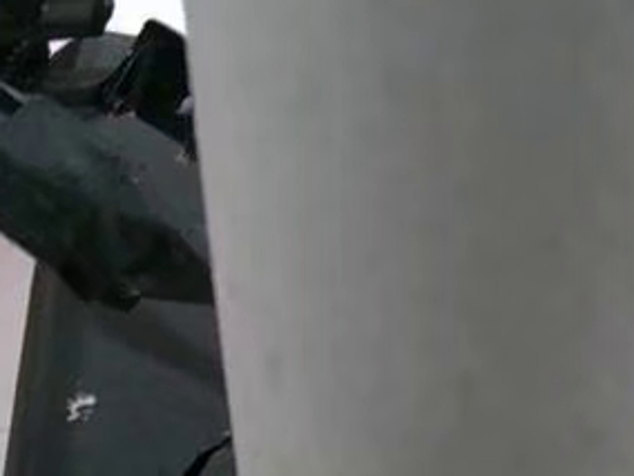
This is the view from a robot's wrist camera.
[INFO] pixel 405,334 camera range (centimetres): 4.5
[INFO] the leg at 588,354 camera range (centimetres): 4.3
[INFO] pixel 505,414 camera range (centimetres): 4.5
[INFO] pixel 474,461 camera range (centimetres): 4.6
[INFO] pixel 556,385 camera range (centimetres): 4.4
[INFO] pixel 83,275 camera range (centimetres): 18.8
